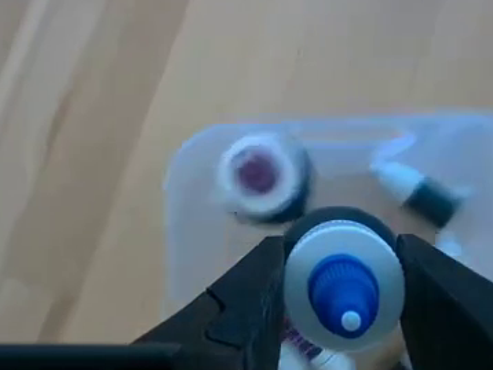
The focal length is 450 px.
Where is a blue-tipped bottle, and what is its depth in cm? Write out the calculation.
Location: (343, 286)
Edge pixels: (313, 275), (375, 316)
Size in pixels = √((375 − 313)² + (316 − 275)²) = 74 px
Physical size ≈ 1.4 cm
Distance = focal length × physical size / size in pixels = 450 × 1.4 / 74 = 8.5 cm
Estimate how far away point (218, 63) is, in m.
0.26
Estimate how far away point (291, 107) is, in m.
0.25
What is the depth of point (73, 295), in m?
0.25
